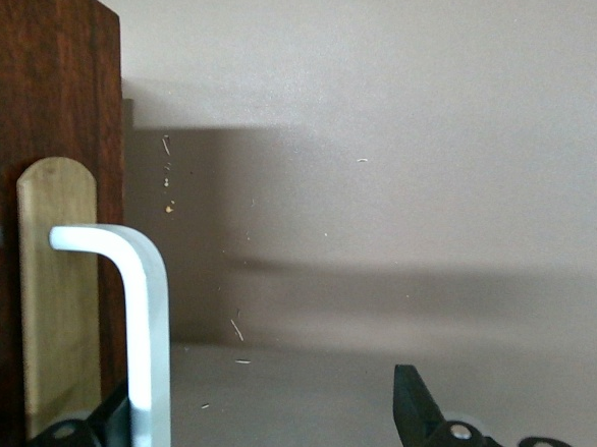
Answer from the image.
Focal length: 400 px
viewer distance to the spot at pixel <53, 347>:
0.133m
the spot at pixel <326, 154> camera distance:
0.267m
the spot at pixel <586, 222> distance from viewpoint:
0.243m
